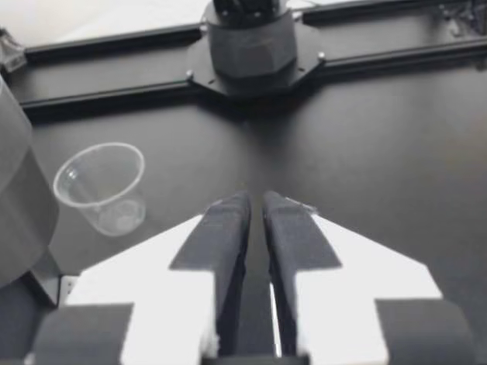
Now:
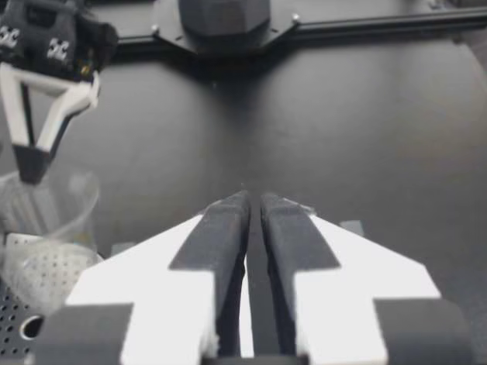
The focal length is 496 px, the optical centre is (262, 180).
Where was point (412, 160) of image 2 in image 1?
[440, 188]
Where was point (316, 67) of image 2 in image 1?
[342, 101]
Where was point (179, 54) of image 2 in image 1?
[212, 97]
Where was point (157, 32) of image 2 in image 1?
[191, 77]
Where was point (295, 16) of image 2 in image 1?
[321, 54]
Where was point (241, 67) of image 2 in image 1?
[271, 106]
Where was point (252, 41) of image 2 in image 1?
[280, 81]
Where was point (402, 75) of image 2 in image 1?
[427, 105]
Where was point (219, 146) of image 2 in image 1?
[253, 182]
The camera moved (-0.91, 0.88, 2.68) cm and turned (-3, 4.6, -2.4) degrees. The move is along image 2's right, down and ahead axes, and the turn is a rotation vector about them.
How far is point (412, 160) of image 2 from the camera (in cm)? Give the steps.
Same point in image 1: (440, 188)
Lens distortion: small
Corrected for the turn = (440, 188) rotated by (3, -4.6, 2.4) degrees = (396, 169)
Parallax in x = 396 − 412 = -16 px
Pixels from centre = 396 − 262 = 134 px
Depth = (focal length × move right − pixels from centre × move ahead) / parallax = (496 × (-0.91) − 134 × 2.68) / (-16) = (-451.36 − 359.12) / (-16) = -810.48 / (-16) = 50.7 cm
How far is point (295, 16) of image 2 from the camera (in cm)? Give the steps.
Same point in image 1: (321, 54)
Lens distortion: small
Corrected for the turn = (321, 54) rotated by (3, -4.6, 2.4) degrees = (287, 29)
Parallax in y = 29 − 16 = 13 px
Pixels from centre = 29 − 180 = -151 px
Depth = (focal length × move down − pixels from centre × move ahead) / parallax = (496 × 0.88 − (-151) × 2.68) / 13 = (436.48 − (-404.68)) / 13 = 841.16 / 13 = 64.7 cm
